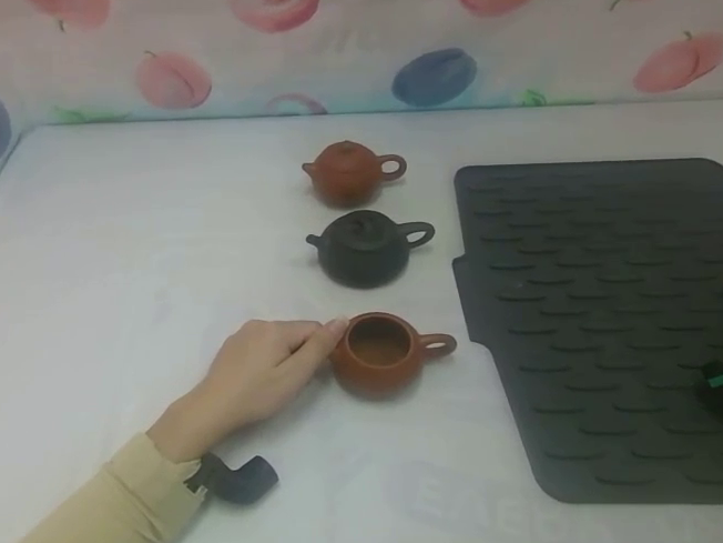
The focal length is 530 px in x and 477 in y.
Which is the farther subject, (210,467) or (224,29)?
(224,29)

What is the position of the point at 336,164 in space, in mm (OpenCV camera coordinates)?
(-29, -132, 594)

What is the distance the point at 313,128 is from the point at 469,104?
0.697 ft

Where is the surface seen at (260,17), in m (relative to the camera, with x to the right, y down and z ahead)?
(-0.111, -0.309, 0.571)

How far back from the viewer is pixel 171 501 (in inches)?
14.20

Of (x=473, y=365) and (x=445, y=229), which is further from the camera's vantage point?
(x=445, y=229)

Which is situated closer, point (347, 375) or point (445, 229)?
point (347, 375)

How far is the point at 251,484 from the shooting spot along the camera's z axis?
1.316ft

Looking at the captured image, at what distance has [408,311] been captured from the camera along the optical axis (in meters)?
0.532

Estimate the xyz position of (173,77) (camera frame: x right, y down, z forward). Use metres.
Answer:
(-0.233, -0.268, 0.633)

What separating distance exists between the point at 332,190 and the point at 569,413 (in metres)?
0.338

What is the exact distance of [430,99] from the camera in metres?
0.719

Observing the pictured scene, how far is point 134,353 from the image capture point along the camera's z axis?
48.3cm

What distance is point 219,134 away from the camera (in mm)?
703

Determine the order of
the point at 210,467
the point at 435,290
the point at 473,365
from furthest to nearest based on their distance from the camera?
the point at 435,290
the point at 473,365
the point at 210,467

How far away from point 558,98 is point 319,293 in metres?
0.450

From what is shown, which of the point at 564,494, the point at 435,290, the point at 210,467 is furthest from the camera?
the point at 435,290

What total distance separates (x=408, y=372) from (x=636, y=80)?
0.530m

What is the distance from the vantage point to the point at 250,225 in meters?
0.593

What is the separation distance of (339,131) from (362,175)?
0.146 metres

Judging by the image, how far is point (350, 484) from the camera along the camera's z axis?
1.381 ft

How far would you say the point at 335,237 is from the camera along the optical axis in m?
0.532

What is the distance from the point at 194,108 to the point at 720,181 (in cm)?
63.2
